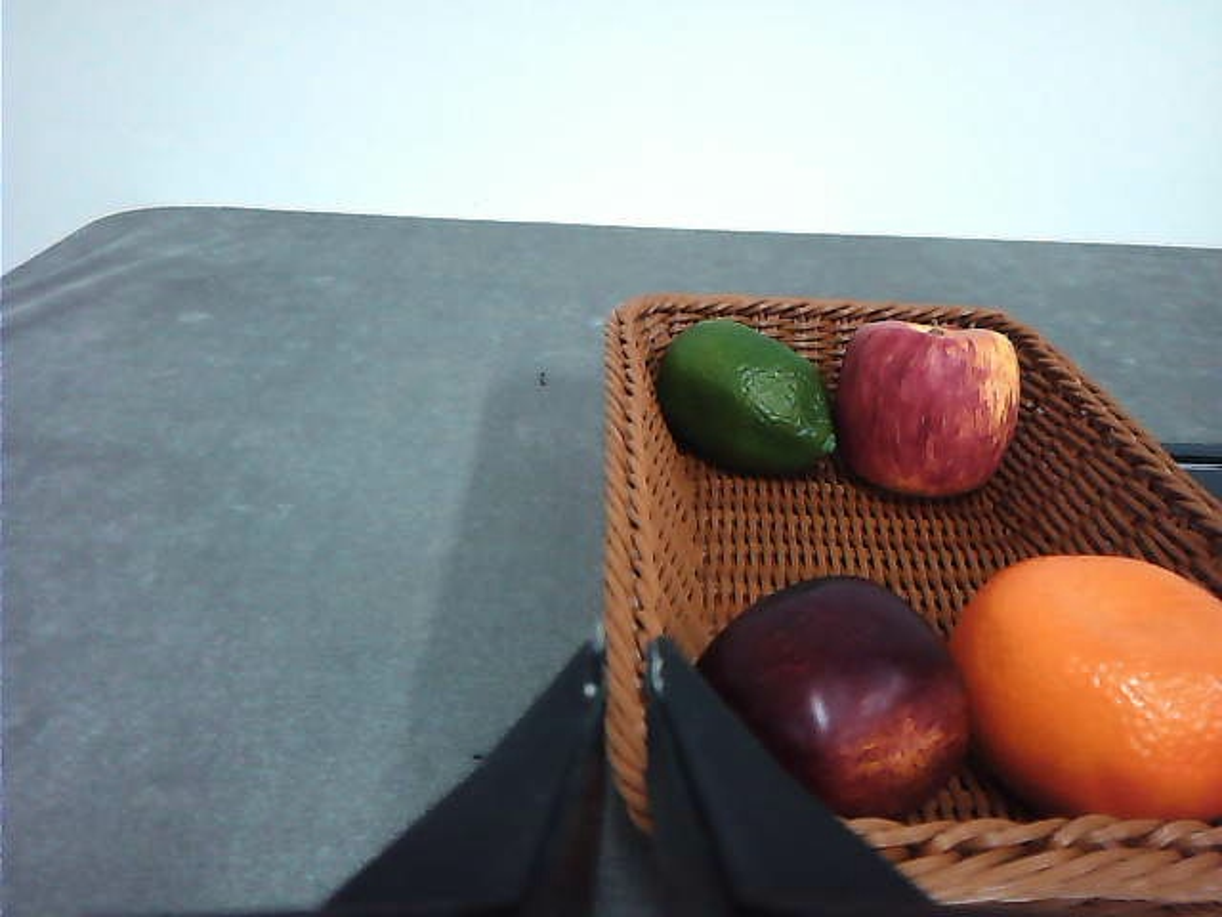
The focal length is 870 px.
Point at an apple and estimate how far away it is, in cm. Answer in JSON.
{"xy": [927, 396], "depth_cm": 33.1}
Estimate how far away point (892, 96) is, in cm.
66.6
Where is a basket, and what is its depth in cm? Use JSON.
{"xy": [701, 539], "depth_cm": 33.7}
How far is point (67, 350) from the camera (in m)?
0.471
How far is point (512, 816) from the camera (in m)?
0.081
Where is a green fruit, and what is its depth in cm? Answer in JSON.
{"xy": [745, 400], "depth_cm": 35.2}
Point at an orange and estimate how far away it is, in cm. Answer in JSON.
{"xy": [1089, 658], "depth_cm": 21.1}
